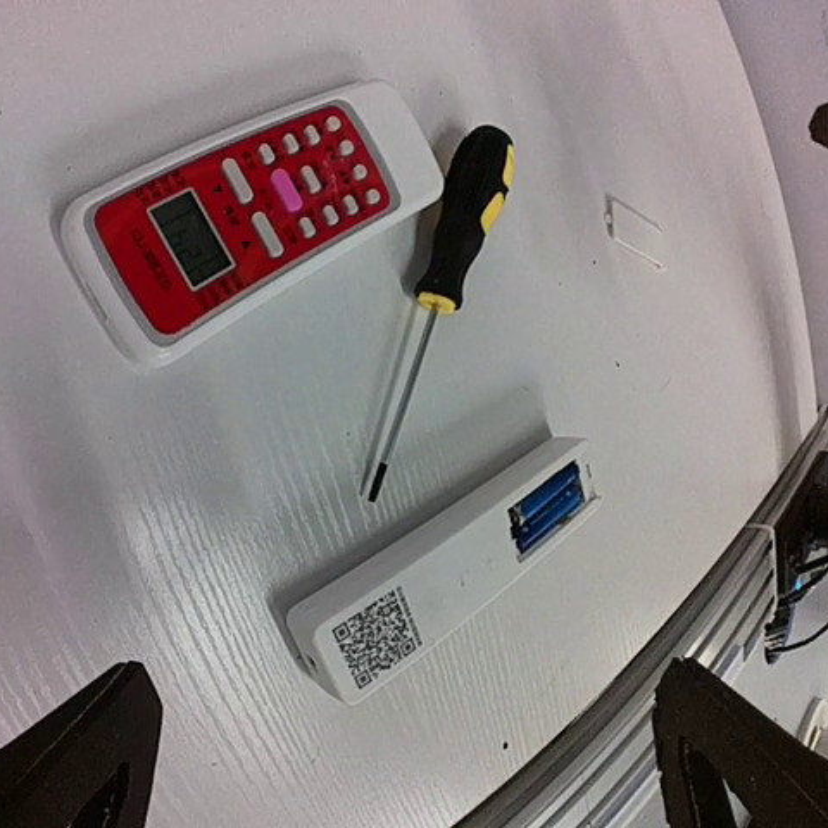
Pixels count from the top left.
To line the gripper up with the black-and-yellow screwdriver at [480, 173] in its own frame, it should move 2.9 centimeters to the right and 7.6 centimeters up.
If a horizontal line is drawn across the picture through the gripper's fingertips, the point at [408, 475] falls above it.
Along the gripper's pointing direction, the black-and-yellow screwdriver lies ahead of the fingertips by 17.1 centimeters.
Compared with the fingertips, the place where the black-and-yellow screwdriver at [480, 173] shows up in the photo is higher.
